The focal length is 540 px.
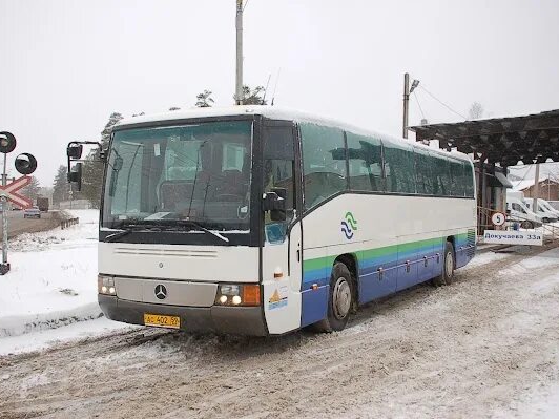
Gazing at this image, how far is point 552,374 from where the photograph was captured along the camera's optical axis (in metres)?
5.88

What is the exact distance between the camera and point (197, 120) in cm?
654

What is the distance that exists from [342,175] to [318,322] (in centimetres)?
215

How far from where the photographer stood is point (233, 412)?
4878mm

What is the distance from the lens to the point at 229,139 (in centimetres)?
634

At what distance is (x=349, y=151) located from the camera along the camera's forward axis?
8289 mm

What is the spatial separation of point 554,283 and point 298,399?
9943 mm

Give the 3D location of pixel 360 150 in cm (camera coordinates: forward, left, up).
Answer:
(865, -131, 95)

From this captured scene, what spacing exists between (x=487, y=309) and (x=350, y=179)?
3.79m

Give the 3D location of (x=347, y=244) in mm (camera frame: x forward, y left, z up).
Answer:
(8016, -1010, -517)

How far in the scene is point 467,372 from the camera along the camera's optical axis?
5.99m

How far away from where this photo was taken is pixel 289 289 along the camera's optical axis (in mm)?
6585

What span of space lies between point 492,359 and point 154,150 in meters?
4.83

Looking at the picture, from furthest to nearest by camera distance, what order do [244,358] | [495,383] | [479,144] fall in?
[479,144], [244,358], [495,383]

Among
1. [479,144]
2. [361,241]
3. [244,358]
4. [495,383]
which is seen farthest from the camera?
[479,144]

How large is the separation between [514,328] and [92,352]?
6.06m

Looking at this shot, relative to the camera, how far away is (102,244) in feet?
22.4

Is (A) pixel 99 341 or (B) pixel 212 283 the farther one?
(A) pixel 99 341

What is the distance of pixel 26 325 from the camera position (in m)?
7.95

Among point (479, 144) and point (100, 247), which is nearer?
point (100, 247)

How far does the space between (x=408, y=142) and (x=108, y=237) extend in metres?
6.45

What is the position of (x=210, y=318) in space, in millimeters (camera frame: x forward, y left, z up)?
(6135, 783, -1244)
